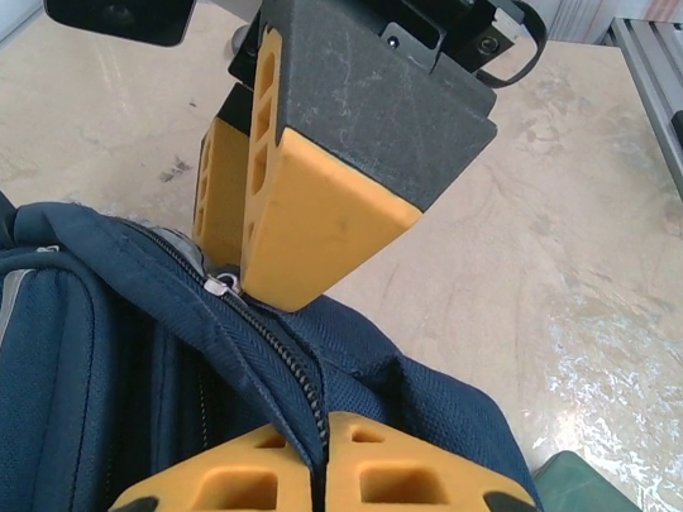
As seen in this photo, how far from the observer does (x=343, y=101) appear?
0.10m

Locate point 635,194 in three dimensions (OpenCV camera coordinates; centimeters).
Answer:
(25.3, -5.3, 43.7)

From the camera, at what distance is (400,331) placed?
0.33m

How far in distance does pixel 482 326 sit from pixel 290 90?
0.28 m

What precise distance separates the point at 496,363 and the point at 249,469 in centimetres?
28.0

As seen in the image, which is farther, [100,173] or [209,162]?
[100,173]

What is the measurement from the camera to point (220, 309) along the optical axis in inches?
3.86

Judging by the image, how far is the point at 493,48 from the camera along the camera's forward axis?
0.14 metres

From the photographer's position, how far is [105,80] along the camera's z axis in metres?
0.51

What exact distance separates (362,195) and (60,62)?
0.56m

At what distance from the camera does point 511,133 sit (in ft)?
1.58

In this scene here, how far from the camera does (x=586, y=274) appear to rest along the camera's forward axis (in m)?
0.38

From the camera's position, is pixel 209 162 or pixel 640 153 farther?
pixel 640 153

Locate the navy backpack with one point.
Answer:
[27, 336]

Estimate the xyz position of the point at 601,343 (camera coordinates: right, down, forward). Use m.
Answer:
(0.174, 0.059, 0.339)

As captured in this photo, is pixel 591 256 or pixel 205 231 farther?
pixel 591 256

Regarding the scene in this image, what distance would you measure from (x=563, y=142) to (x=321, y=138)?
1.452ft

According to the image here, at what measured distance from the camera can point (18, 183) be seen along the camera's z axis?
40.2cm
